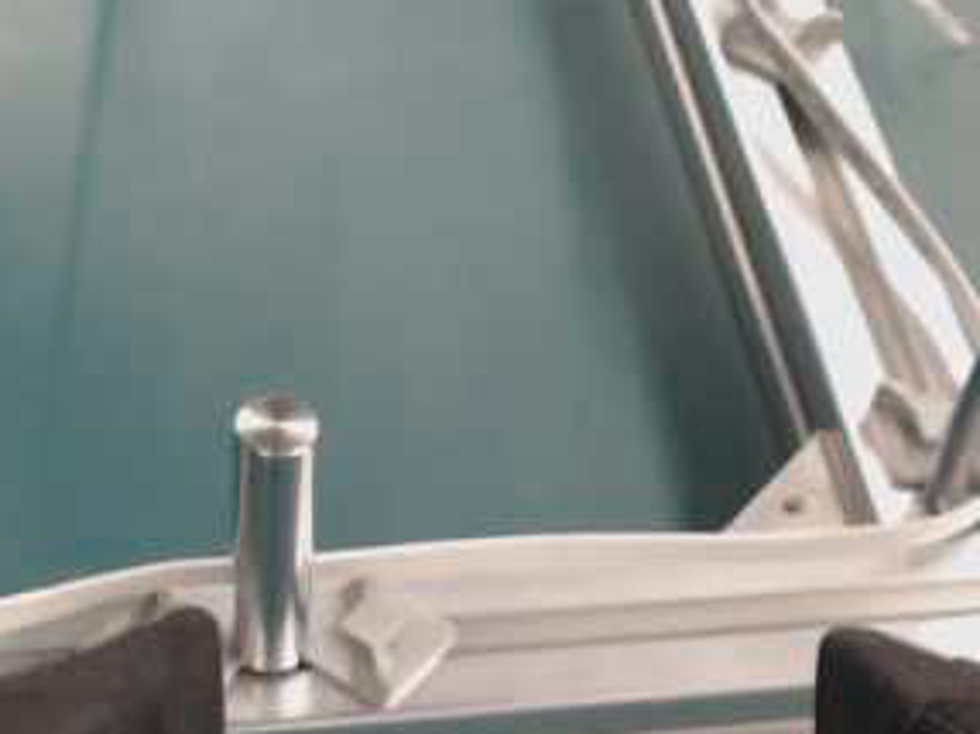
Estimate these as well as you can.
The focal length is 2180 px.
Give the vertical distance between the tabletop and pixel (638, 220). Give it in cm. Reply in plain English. Its height is 0.0 cm.
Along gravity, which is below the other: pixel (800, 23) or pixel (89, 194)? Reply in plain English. It's pixel (89, 194).
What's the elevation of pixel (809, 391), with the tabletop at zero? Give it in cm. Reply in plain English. It's 2.1 cm up.
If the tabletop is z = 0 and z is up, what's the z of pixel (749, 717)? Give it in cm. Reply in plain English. Its height is 2.0 cm.
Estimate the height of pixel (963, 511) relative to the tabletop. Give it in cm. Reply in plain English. It's 3.3 cm up.
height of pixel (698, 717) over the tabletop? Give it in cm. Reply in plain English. Its height is 2.2 cm.
